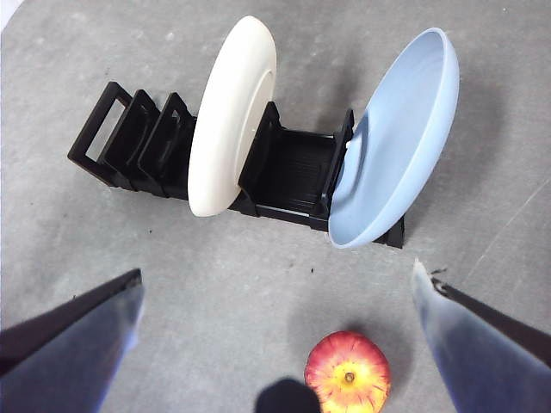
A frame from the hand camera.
**Question:** What translation, in millimeters, carries the fingertip point onto the apple? Express it along the camera axes: x right, y forward, z up.
**Answer:** (51, 174, -106)

